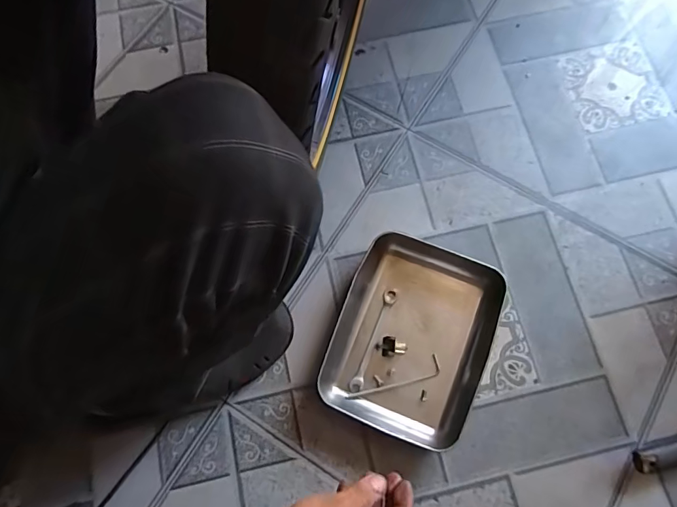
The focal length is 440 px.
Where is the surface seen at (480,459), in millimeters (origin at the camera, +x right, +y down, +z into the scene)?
(189, 274, 575)

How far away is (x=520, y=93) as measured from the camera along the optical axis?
2.379 ft

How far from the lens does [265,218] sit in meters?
0.244

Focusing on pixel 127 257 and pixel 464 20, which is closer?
pixel 127 257

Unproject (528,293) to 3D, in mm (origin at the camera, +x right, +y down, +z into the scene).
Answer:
(280, 59, 634)

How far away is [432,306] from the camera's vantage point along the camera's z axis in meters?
0.633

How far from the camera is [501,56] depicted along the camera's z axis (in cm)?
74.5

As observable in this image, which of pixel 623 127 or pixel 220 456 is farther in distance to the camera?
pixel 623 127

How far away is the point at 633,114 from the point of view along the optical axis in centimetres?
70.6

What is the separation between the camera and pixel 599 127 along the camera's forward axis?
70.4cm

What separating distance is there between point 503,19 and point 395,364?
2.054 feet

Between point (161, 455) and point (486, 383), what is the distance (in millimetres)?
448

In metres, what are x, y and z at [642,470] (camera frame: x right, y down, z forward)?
(0.381, 0.272, 0.533)

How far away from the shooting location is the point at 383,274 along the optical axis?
0.650 meters

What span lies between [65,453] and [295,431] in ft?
0.977

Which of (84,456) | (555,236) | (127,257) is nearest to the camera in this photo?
(127,257)

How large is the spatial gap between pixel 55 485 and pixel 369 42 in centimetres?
81.4

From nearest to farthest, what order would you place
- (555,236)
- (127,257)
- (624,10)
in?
(127,257)
(555,236)
(624,10)

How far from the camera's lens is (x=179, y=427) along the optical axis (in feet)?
1.976

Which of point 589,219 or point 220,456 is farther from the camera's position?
point 589,219

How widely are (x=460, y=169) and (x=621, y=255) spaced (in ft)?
0.895

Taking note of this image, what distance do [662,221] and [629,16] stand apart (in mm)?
376

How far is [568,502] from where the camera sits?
557 mm
